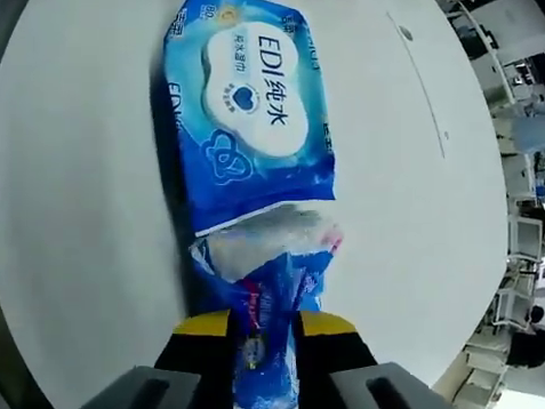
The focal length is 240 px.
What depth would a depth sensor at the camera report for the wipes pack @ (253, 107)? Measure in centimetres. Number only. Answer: 14
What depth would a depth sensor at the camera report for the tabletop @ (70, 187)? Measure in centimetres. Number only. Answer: 12
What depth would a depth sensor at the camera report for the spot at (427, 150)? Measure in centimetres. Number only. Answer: 29
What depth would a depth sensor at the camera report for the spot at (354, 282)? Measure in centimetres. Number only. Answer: 22
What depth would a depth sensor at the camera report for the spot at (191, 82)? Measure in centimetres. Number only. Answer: 13
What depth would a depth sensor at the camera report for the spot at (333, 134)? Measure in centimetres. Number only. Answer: 22
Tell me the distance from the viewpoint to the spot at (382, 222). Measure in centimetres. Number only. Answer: 24
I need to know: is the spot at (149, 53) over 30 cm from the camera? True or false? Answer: false
